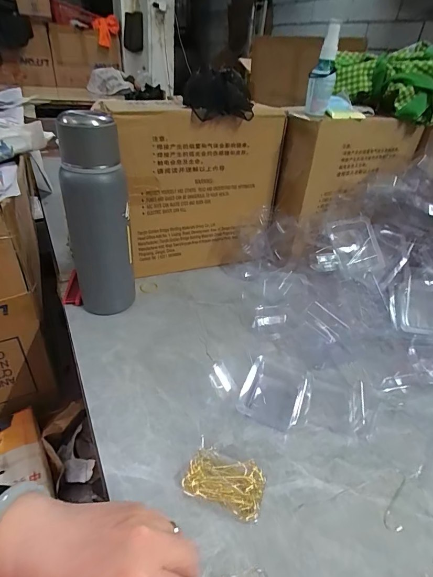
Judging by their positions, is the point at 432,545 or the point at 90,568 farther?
the point at 432,545

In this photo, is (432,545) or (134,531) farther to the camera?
(432,545)

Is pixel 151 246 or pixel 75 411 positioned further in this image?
pixel 75 411

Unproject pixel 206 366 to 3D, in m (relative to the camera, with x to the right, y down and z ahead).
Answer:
(-0.014, 0.104, 0.447)

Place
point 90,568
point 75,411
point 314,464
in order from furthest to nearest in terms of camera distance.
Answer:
point 75,411 > point 314,464 > point 90,568

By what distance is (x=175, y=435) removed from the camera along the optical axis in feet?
1.202

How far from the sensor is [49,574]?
20.9 cm

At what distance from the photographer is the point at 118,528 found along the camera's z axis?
227mm

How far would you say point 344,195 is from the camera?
629mm

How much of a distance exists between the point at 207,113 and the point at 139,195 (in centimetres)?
15.7

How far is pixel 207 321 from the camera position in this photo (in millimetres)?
531

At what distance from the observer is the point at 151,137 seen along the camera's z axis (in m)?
0.476

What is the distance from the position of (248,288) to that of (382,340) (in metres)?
0.243

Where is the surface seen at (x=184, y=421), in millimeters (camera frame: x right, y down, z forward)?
(-36, 151, 382)

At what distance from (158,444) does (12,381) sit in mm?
446

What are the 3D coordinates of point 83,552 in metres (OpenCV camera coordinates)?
(-0.084, 0.168, 0.214)

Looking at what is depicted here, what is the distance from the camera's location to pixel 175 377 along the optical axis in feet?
1.412

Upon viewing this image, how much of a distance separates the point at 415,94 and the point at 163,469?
0.679 metres

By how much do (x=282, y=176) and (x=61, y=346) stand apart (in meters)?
0.806

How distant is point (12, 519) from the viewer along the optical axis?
0.747ft

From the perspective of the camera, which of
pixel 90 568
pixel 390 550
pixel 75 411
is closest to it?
pixel 90 568

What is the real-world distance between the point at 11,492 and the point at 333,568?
0.862 feet

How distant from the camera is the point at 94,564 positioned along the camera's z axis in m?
0.208
